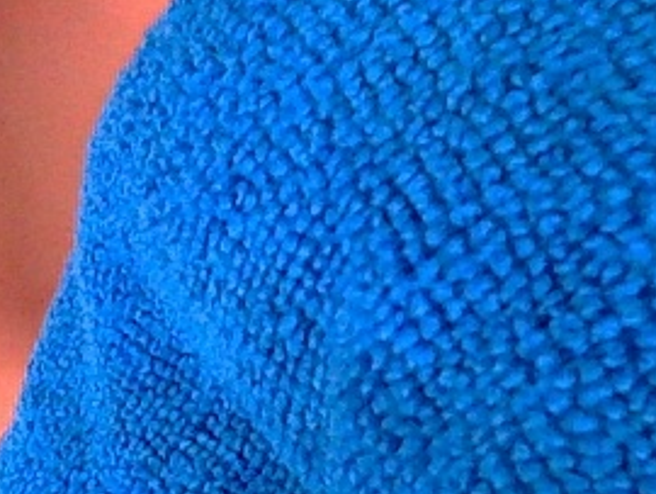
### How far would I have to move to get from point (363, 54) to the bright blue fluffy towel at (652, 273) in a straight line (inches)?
1.1 in

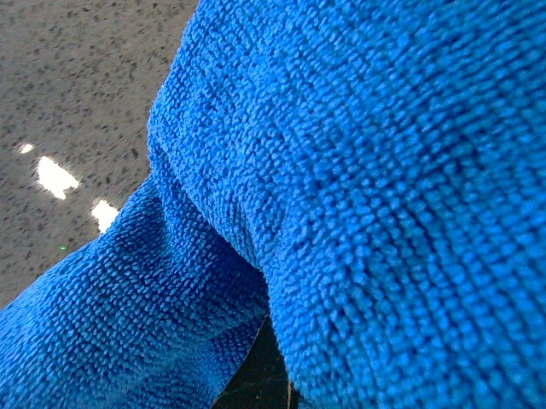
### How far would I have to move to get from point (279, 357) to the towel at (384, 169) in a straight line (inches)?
1.5 in

